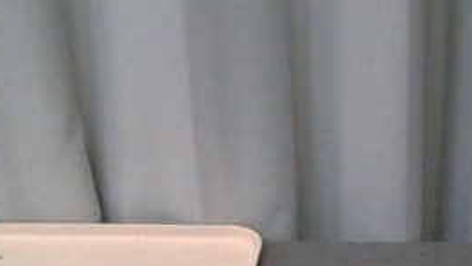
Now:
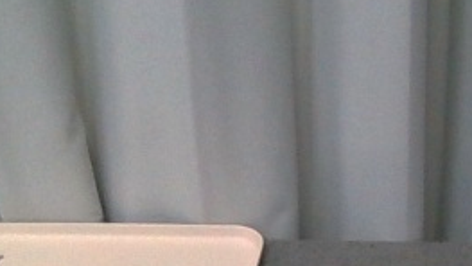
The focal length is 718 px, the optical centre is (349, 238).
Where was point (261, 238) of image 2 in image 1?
[259, 238]
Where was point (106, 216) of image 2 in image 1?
[105, 217]
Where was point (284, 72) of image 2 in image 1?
[282, 73]
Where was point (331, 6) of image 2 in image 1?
[328, 7]
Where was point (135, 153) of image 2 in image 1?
[133, 154]
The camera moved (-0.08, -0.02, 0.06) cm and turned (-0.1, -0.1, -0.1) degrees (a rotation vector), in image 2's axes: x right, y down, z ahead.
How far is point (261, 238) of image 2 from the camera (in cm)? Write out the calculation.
Same point in image 1: (259, 238)
Lens distortion: small
Without the rotation = (259, 238) rotated by (0.1, 0.1, 0.1) degrees = (260, 237)
Parallax in x = 260 − 261 = -1 px, too small to triangulate
Depth ≈ 68.1 cm
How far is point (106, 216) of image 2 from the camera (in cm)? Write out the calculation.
Same point in image 1: (105, 217)
Lens distortion: small
Without the rotation = (105, 217) rotated by (0.1, 0.1, 0.1) degrees = (106, 215)
Parallax in y = 215 − 216 = -1 px, too small to triangulate
Depth ≈ 71.2 cm
